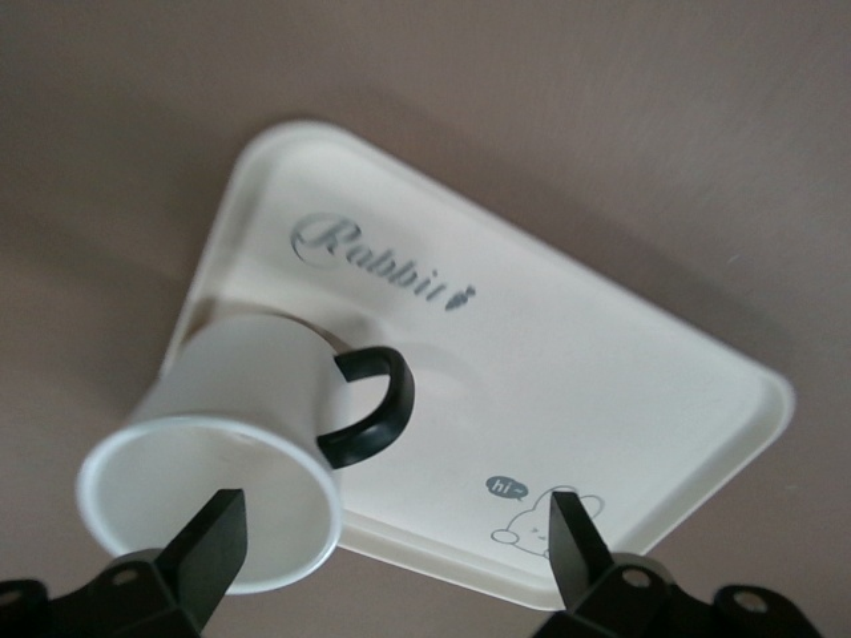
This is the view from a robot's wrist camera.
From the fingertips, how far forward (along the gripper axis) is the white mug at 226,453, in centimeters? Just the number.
9.3

